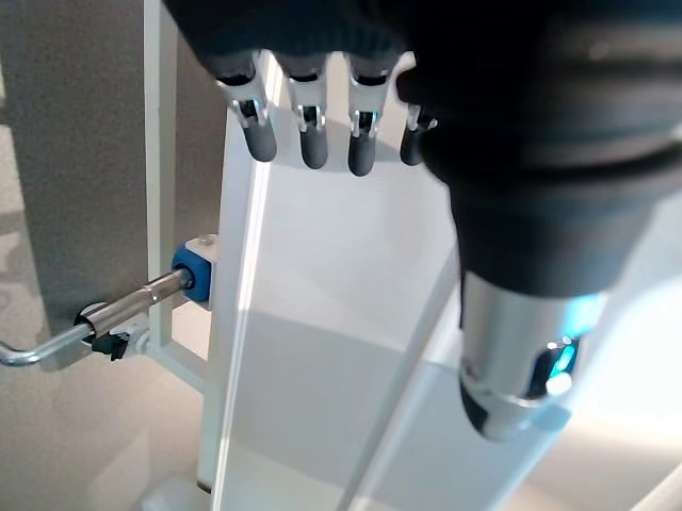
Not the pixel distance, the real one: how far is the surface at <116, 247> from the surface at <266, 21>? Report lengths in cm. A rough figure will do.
They're about 67 centimetres apart.

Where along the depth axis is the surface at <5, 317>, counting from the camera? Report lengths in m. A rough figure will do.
Maybe 0.50 metres.

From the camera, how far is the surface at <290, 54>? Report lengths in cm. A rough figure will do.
Estimated at 8 centimetres.

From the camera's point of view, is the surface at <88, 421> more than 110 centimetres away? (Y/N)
N

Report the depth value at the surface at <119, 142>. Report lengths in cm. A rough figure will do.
I'd say 54 centimetres.

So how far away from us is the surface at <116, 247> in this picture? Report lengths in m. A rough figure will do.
Somewhere near 0.60 metres.

